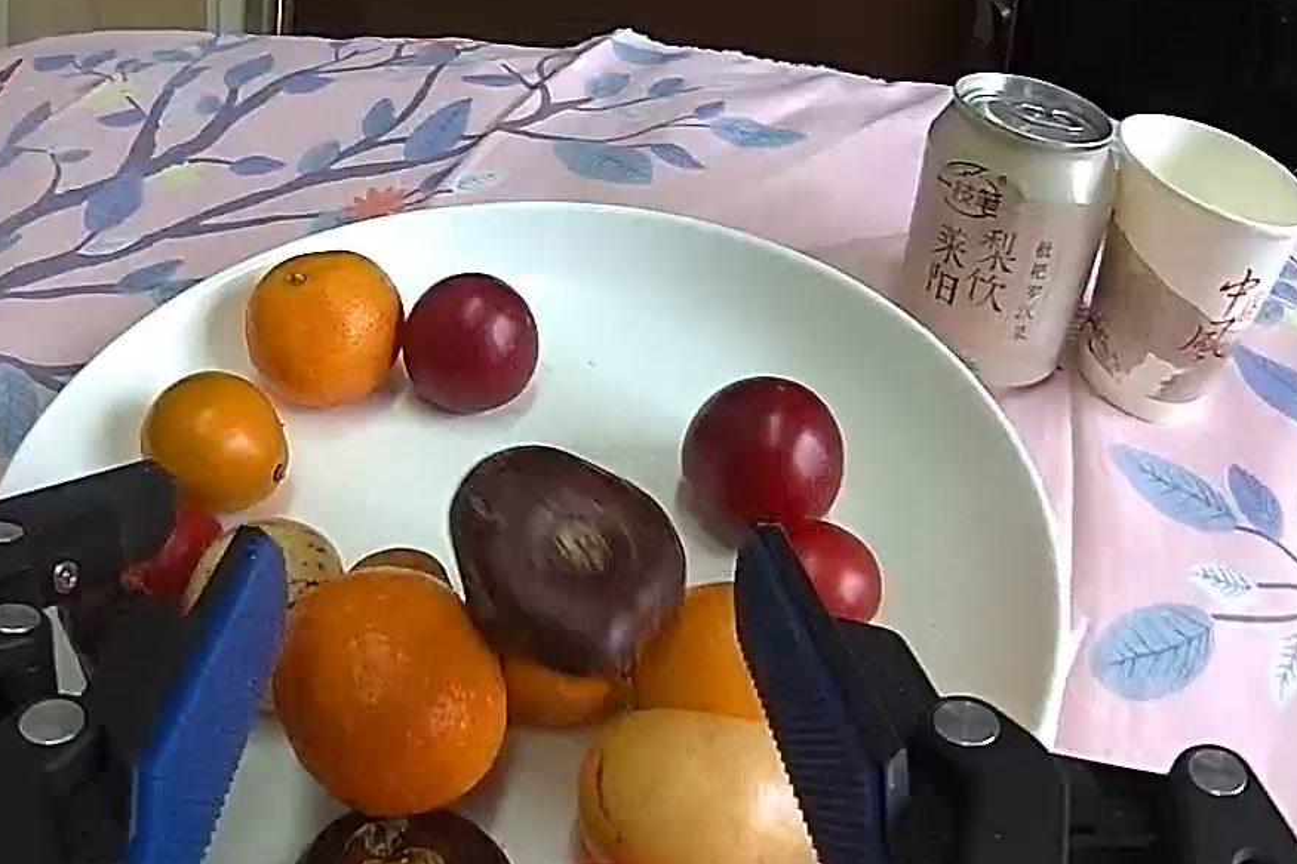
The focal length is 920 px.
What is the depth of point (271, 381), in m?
0.253
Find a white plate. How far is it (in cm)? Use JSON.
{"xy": [652, 308], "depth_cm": 28.8}
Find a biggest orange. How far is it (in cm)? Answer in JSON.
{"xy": [389, 689], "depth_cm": 13.8}
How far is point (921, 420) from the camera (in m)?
0.228
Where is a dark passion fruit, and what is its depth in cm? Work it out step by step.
Location: (569, 562)
Endpoints: (449, 512), (670, 615)
Size in the image = √((670 − 449)² + (615 − 512)²) = 244 px
Physical size ≈ 4.3 cm
Depth = focal length × physical size ÷ size in the image = 920 × 4.3 ÷ 244 = 16.2 cm
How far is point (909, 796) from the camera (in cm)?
7.0
